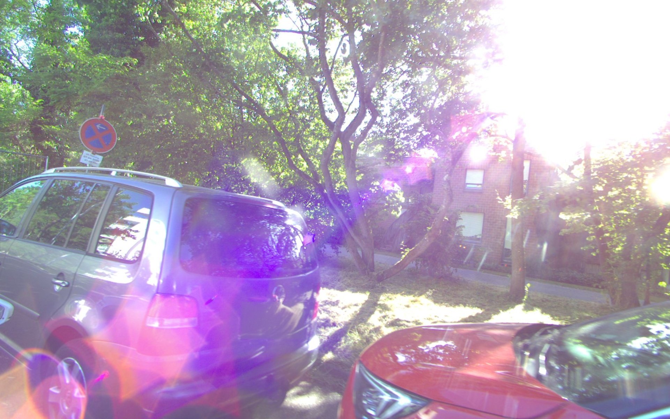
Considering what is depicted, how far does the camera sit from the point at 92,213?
2.20 meters

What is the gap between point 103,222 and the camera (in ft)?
6.99

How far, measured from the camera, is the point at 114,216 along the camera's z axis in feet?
7.24

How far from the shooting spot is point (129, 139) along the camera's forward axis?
680 cm

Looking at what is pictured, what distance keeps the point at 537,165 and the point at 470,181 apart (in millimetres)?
3209

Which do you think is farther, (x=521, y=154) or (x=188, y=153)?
(x=521, y=154)

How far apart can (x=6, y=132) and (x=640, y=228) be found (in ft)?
59.5

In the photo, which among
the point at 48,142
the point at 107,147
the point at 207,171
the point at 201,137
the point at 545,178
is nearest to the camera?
the point at 107,147

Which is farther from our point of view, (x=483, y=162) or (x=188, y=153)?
(x=483, y=162)

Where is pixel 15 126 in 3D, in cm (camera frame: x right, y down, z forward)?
(-1038, -287, 1111)

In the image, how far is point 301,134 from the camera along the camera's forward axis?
347 inches

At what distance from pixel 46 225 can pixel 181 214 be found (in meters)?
1.17

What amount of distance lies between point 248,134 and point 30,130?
30.3 feet

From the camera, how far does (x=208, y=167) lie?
24.3ft

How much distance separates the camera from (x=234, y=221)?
88.3 inches

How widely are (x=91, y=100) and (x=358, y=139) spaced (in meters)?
4.86

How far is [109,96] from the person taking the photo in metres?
6.94

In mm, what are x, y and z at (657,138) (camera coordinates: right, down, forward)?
(3103, -749, 3330)

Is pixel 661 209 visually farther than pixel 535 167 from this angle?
No

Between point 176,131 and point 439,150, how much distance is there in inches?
260

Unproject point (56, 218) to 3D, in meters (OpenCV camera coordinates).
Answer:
(-1.91, 0.00, 2.34)

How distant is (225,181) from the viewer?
24.7 feet

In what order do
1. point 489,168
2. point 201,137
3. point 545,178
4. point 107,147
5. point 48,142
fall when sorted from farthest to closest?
point 489,168 → point 545,178 → point 48,142 → point 201,137 → point 107,147
